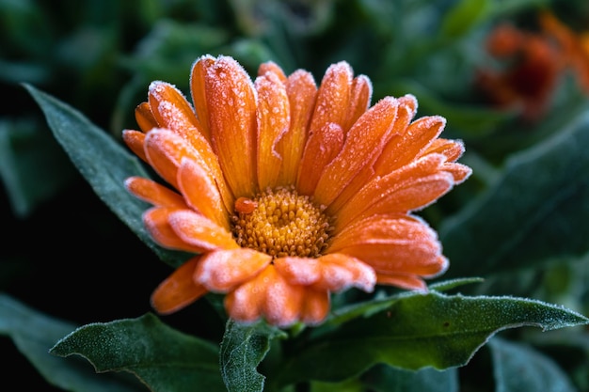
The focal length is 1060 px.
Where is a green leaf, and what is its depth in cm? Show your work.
Position in the image: (101, 165)
Edges: (29, 85), (178, 263)
Apparent size = sqrt((178 - 29)^2 + (263 - 85)^2) = 232 px
Physical size: about 4.0 cm
Distance from the camera = focal length * physical size / apparent size = 1060 * 4.0 / 232 = 18.3 cm
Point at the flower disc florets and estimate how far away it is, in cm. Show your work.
Position in the image: (281, 224)
Edges: (232, 216), (330, 231)
Apparent size = sqrt((330 - 232)^2 + (231 - 216)^2) = 99 px
Physical size: about 1.6 cm
Distance from the camera = focal length * physical size / apparent size = 1060 * 1.6 / 99 = 17.1 cm
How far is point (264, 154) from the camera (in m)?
0.174
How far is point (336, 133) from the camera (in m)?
0.169
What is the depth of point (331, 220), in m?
0.177
